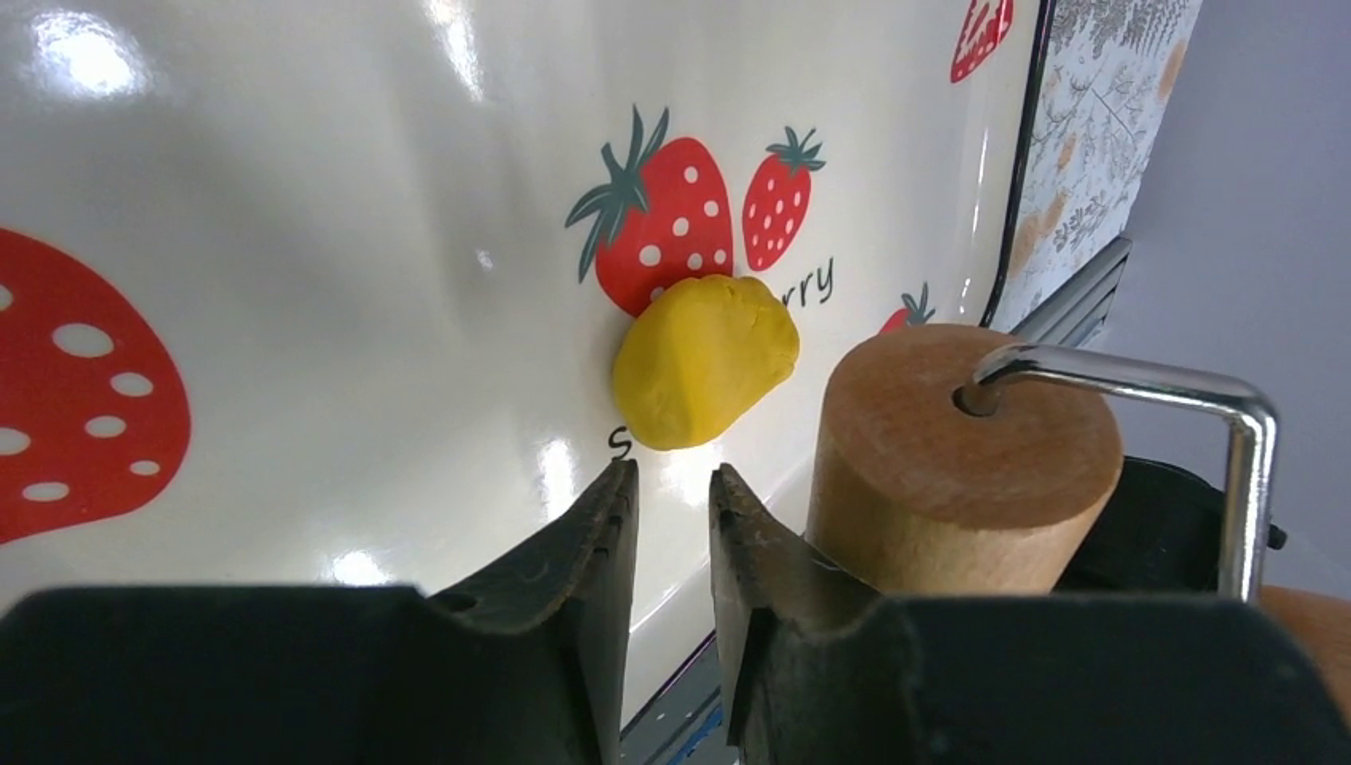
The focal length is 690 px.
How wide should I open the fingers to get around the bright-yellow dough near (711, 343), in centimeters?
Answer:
5.5
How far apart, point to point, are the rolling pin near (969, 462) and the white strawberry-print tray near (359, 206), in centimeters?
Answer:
10.7
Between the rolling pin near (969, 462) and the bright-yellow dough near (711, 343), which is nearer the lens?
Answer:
rolling pin
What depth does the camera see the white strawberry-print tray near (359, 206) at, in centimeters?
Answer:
12.0
